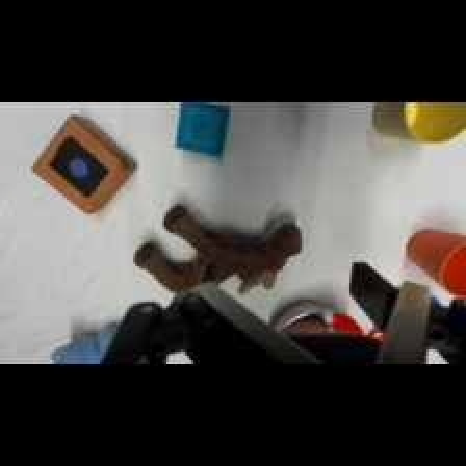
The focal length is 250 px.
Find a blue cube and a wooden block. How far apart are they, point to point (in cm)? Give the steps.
Blue cube: at (202, 130), depth ≈ 29.6 cm
Wooden block: at (84, 163), depth ≈ 31.4 cm
Offset across the image ≈ 15.4 cm
Depth offset = 31.4 − 29.6 = 1.8 cm
Straight-line distance = √(offset across the image² + depth offset²) = √(15.4² + 1.8²) = 15.5 cm
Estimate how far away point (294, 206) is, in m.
0.373
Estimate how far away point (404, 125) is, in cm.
28.0
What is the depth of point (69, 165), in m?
0.314
